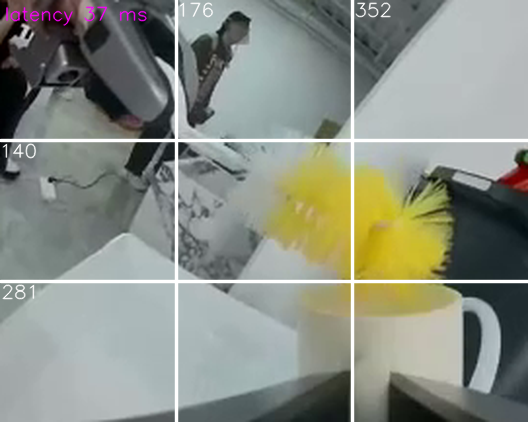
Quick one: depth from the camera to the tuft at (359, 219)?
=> 0.120 meters
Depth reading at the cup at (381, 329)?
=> 0.103 meters
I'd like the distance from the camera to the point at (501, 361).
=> 0.339 meters
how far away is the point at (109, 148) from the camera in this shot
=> 3.139 meters
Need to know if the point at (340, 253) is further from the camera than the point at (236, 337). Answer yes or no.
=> no
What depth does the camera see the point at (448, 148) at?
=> 0.694 meters
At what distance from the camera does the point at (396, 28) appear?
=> 2.607 meters
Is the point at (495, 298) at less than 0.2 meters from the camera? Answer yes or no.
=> no
